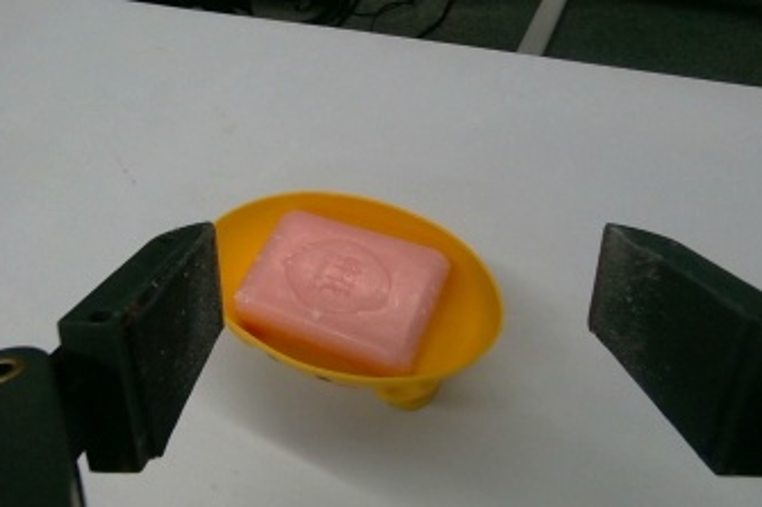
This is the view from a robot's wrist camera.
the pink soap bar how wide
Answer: Approx. 0.051 m.
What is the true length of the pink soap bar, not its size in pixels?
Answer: Approx. 0.074 m.
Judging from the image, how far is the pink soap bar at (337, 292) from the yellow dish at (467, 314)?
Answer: Approx. 0.051 m.
